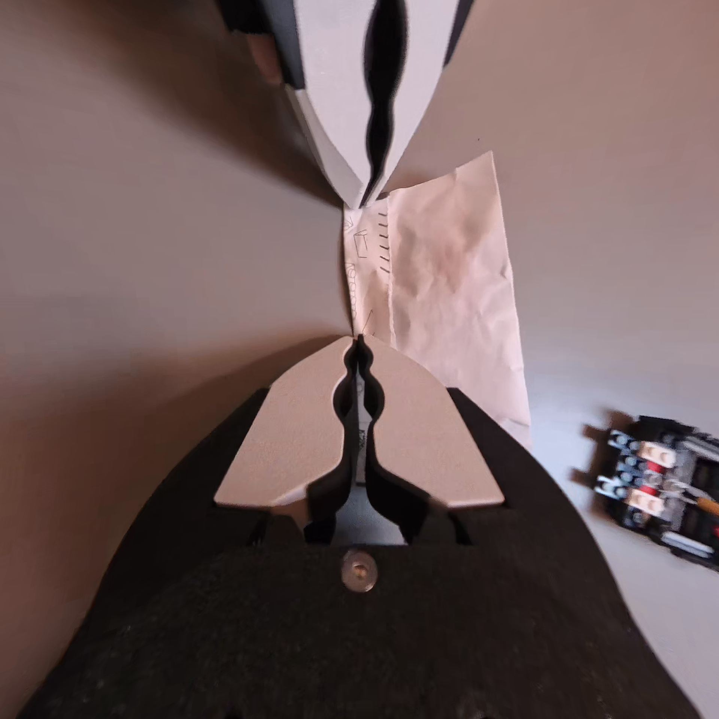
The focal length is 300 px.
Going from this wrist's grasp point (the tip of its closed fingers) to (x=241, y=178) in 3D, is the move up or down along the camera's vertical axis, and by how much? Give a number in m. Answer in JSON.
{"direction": "up", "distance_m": 0.079}

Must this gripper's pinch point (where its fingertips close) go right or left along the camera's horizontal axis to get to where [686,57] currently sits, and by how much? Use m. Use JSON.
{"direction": "right", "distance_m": 0.198}

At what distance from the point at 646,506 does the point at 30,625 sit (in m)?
0.28

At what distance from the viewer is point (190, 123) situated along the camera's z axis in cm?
14.4

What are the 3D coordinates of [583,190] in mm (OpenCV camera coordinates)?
(125, -94, 168)

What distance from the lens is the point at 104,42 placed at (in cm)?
14.1

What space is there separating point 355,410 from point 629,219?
188 millimetres

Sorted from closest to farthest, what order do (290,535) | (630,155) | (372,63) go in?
1. (290,535)
2. (372,63)
3. (630,155)

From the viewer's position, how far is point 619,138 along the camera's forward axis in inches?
6.81

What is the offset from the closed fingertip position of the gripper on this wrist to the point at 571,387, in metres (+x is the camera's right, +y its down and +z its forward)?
(0.112, 0.023, 0.015)

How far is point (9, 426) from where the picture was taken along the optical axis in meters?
0.13

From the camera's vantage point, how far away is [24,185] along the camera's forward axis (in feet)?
0.44

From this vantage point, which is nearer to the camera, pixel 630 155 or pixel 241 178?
pixel 241 178

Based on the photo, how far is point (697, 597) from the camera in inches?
6.22

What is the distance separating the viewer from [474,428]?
0.268ft

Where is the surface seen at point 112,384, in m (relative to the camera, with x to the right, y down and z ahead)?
(-0.109, 0.011, 0.133)

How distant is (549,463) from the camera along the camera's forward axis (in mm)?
155

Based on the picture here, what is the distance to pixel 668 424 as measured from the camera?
14.3 cm

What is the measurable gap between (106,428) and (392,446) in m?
0.13

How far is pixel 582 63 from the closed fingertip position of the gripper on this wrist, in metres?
0.21

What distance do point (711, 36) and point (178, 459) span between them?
0.39 meters

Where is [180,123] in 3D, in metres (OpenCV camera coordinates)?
(-0.085, -0.112, 0.144)

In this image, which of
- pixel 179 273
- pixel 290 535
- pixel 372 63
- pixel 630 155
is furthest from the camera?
pixel 630 155

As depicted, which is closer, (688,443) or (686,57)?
(688,443)

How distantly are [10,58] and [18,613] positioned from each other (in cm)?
24.0

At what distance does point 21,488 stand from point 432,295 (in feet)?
0.65
